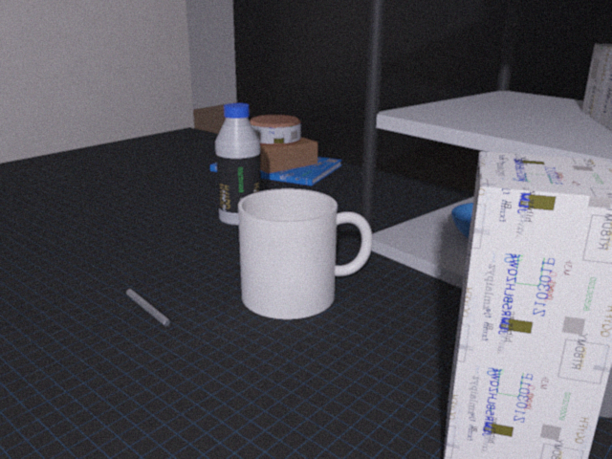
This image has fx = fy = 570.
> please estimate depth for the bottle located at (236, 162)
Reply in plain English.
The camera is separated from the bottle located at (236, 162) by 68.7 centimetres.
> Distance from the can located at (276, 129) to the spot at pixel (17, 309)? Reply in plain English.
The spot at pixel (17, 309) and the can located at (276, 129) sit about 49.0 centimetres from each other.
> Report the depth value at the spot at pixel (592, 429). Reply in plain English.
Seen from the camera, the spot at pixel (592, 429) lies at a depth of 29.4 centimetres.
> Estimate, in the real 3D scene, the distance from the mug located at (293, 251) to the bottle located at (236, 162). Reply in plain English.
Taking depth into account, the mug located at (293, 251) and the bottle located at (236, 162) are 24.0 centimetres apart.
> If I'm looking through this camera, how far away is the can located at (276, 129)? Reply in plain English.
From the viewpoint of this photo, the can located at (276, 129) is 89.2 centimetres away.
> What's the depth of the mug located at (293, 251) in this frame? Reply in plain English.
Seen from the camera, the mug located at (293, 251) lies at a depth of 48.2 centimetres.
